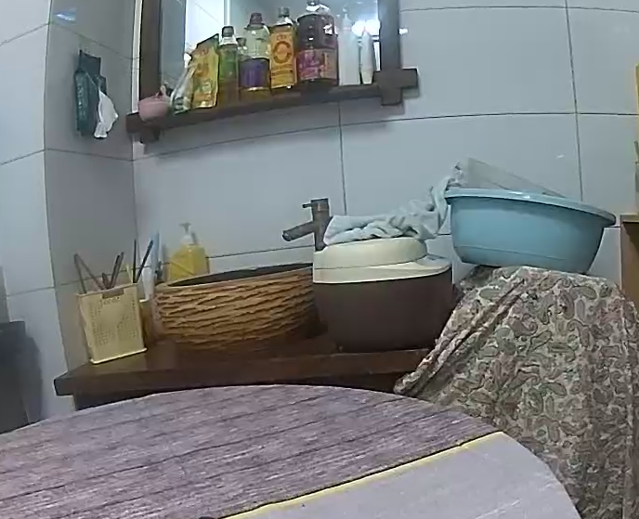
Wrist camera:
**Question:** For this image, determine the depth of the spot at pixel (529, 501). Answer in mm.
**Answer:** ~385 mm

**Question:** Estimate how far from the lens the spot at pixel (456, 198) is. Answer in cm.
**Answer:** ~108.7 cm

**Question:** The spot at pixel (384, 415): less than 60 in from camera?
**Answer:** yes

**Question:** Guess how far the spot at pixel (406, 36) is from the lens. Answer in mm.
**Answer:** ~1385 mm

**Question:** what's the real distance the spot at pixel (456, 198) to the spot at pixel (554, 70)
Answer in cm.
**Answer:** ~53.7 cm

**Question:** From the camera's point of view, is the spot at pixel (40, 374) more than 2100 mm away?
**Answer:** no

